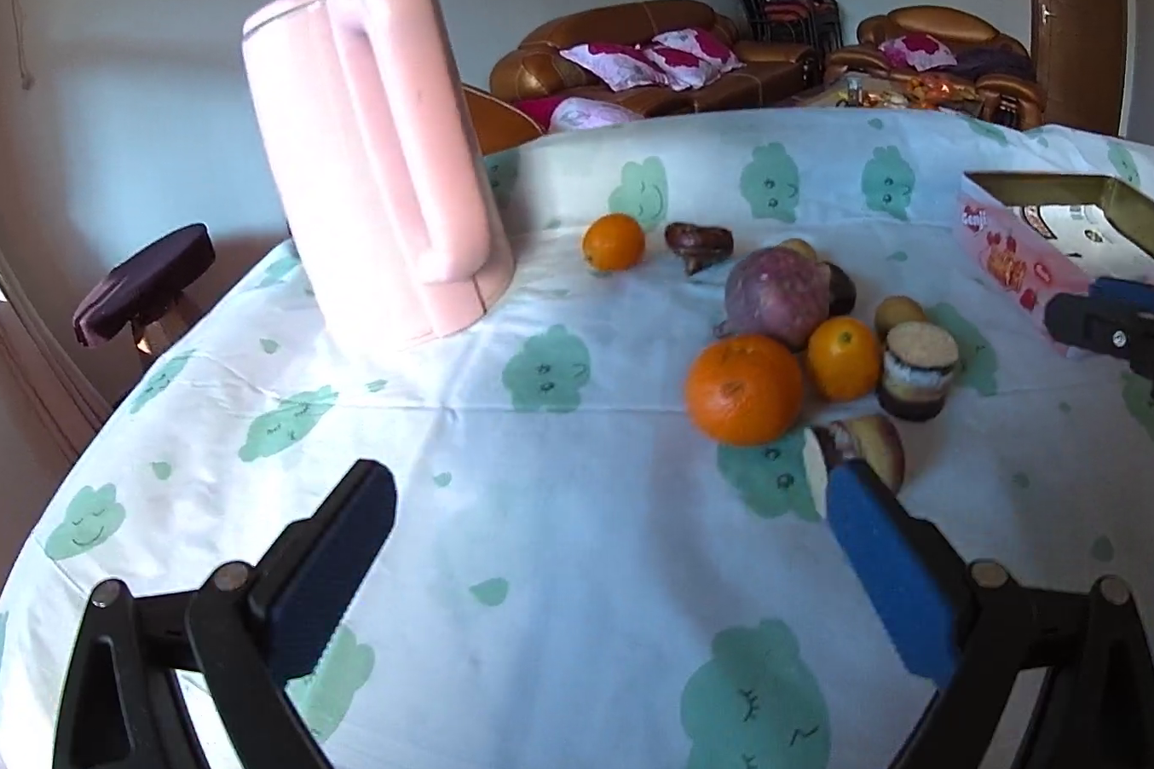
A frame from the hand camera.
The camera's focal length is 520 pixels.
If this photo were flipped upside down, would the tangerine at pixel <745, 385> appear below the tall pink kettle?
no

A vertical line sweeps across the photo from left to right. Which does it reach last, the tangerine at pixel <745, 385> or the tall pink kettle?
the tangerine

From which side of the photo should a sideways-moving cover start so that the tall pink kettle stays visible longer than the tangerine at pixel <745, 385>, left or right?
right

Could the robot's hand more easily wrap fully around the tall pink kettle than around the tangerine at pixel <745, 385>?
no

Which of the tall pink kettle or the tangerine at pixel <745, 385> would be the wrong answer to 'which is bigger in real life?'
the tangerine

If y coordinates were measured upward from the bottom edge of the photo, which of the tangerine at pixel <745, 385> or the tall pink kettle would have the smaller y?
the tangerine

